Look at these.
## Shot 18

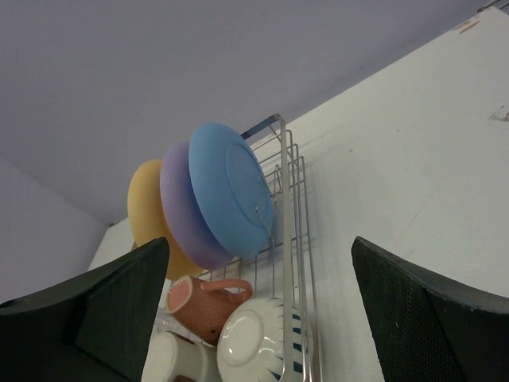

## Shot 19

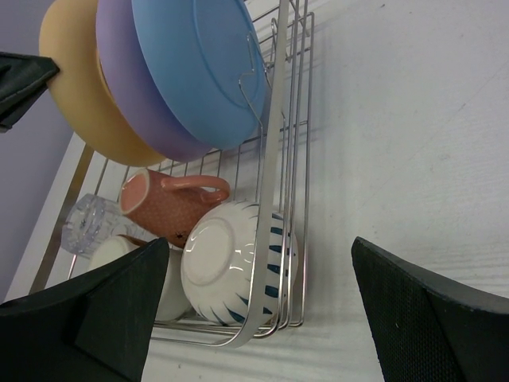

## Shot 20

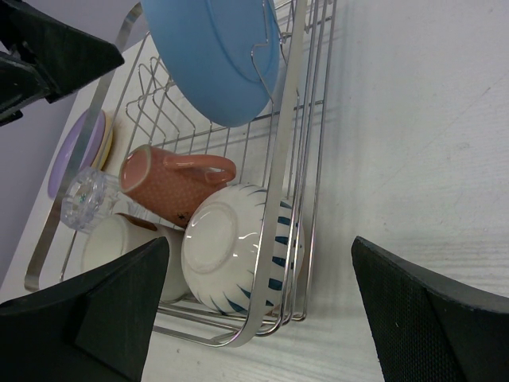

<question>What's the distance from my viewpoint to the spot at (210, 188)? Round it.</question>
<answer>29cm</answer>
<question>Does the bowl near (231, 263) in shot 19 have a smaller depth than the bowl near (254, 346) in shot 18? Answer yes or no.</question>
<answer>yes</answer>
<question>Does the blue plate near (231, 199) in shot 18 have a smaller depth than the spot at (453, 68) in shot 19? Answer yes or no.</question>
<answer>no</answer>
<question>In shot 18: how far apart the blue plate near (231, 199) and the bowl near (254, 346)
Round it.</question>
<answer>16cm</answer>
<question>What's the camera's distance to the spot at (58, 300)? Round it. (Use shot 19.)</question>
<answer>7cm</answer>
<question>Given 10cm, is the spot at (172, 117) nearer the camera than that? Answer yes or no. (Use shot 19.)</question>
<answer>no</answer>
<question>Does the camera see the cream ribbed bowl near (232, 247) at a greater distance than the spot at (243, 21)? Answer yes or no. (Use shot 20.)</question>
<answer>no</answer>
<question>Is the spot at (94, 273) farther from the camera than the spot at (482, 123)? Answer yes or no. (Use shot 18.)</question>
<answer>no</answer>
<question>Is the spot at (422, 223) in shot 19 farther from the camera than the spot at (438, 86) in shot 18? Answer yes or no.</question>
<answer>no</answer>
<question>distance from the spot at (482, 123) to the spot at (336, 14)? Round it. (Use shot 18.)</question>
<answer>33cm</answer>
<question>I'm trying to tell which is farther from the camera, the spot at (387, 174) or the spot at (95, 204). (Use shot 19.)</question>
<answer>the spot at (95, 204)</answer>
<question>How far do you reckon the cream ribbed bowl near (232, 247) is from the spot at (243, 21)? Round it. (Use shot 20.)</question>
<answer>19cm</answer>
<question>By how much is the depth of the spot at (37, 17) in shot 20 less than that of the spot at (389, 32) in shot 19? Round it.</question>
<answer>14cm</answer>
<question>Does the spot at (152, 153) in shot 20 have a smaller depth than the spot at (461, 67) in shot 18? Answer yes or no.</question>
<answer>yes</answer>
